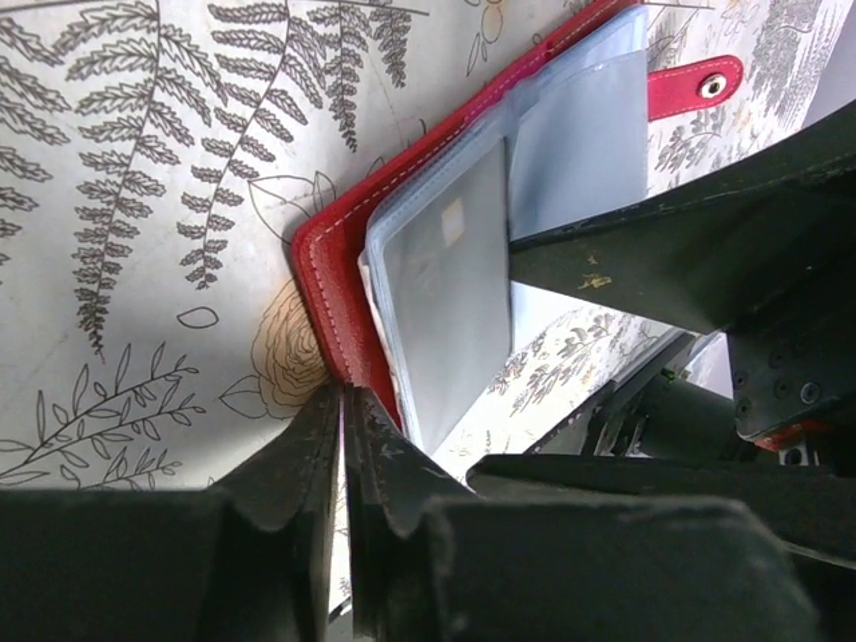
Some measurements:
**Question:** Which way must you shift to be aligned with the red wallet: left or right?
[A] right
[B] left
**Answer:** [A]

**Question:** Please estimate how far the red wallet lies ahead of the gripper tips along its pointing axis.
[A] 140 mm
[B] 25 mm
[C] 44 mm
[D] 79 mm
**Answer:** [A]

